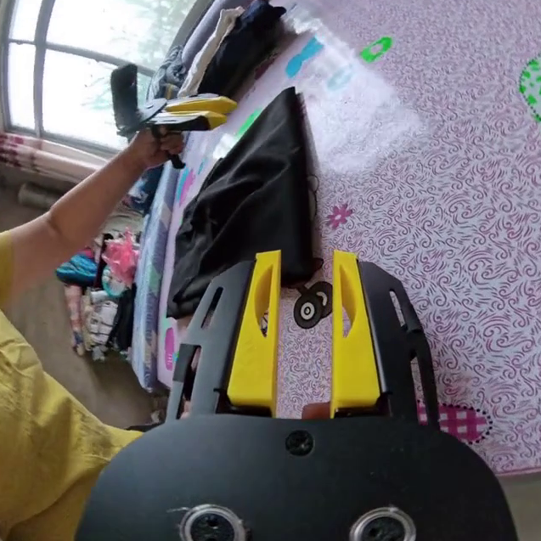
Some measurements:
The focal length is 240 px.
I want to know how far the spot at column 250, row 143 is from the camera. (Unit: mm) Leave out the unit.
380

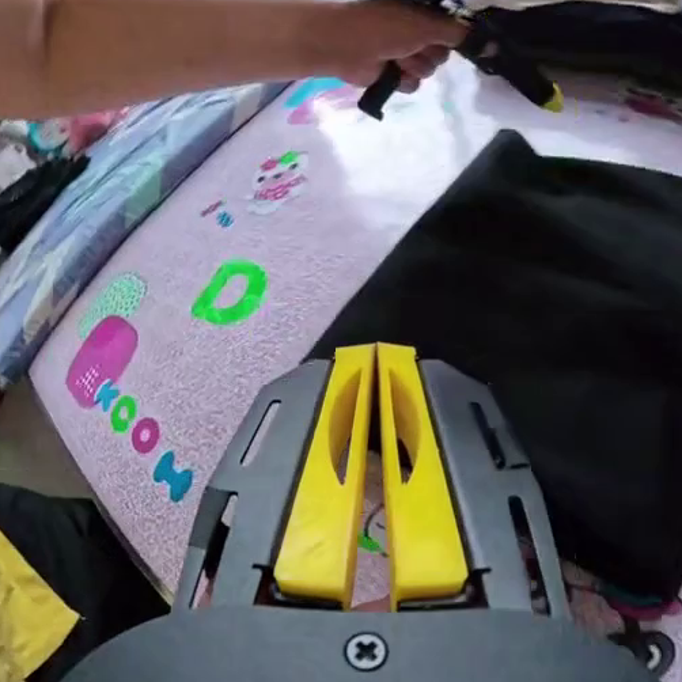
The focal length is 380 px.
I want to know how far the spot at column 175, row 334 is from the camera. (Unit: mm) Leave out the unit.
415

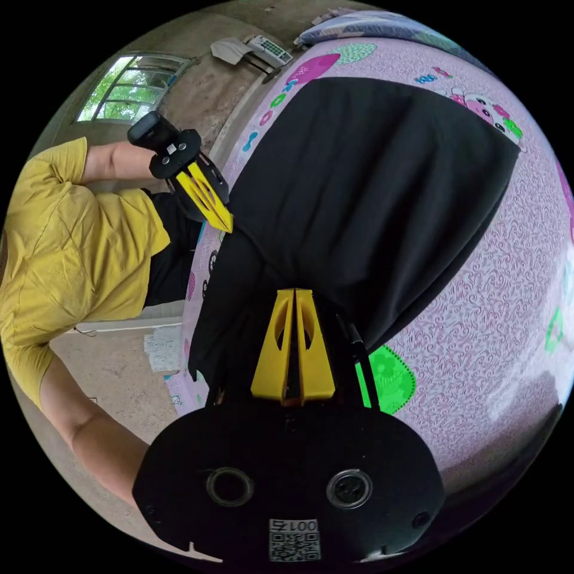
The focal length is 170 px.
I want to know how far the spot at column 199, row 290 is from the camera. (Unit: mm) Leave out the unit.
418

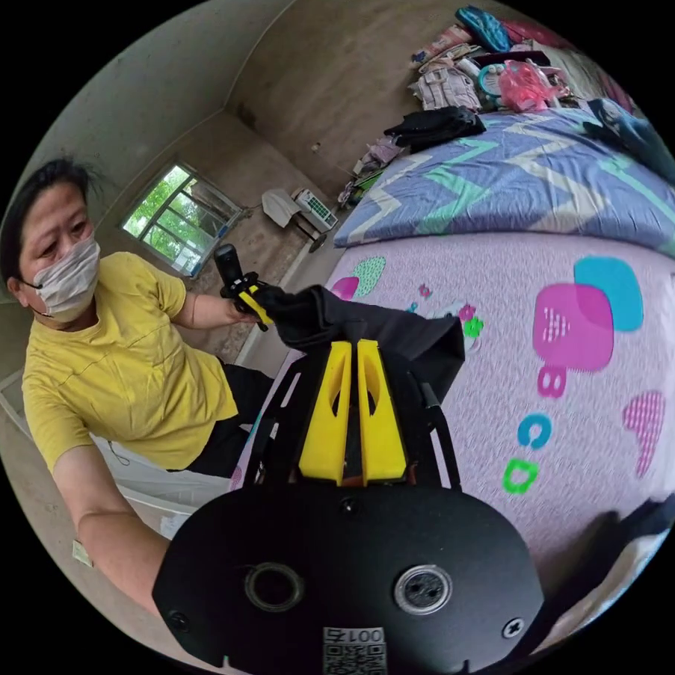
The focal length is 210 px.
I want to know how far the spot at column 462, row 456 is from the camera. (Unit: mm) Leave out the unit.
217

